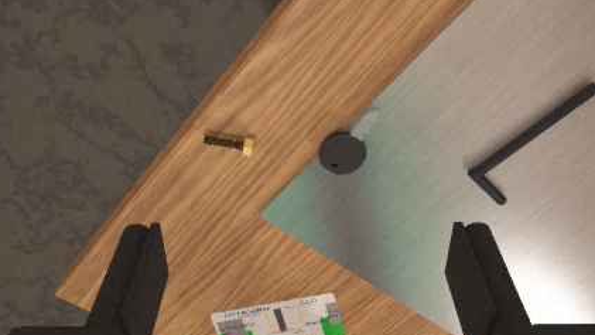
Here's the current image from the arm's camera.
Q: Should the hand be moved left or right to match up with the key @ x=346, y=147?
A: right
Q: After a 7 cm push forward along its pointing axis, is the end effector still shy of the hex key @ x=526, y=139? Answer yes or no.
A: yes
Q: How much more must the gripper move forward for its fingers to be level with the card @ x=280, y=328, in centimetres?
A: 14.8 cm
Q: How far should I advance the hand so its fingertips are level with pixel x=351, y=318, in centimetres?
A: 15.1 cm
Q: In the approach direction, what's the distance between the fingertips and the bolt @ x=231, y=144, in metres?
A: 0.146 m
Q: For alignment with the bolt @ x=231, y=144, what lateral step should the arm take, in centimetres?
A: 3.9 cm to the left
